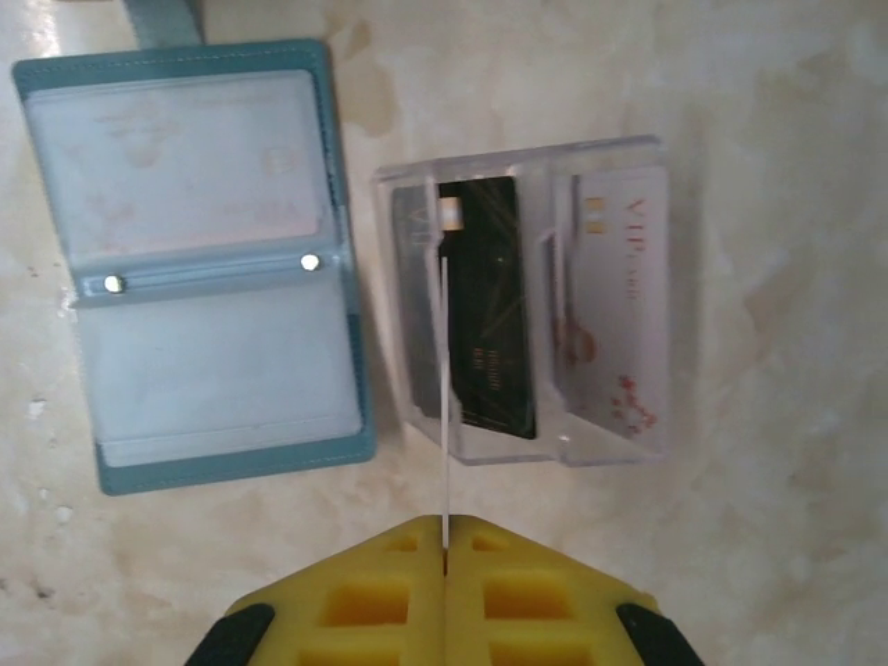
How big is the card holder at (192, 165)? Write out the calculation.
Physical span ≈ 15.3 cm
Edge pixels: (168, 50), (227, 477)
Apparent span = √((227 - 168)² + (477 - 50)²) = 431 px
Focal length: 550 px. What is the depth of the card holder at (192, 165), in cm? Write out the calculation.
Depth = focal length × physical span / apparent span = 550 × 15.3 / 431 = 19.5 cm
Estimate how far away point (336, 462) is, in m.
0.211
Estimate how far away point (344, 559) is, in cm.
7.5
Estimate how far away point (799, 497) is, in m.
0.266
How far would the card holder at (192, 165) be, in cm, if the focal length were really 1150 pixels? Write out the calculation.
Depth = focal length × physical span / apparent span = 1150 × 15.3 / 431 = 40.8 cm
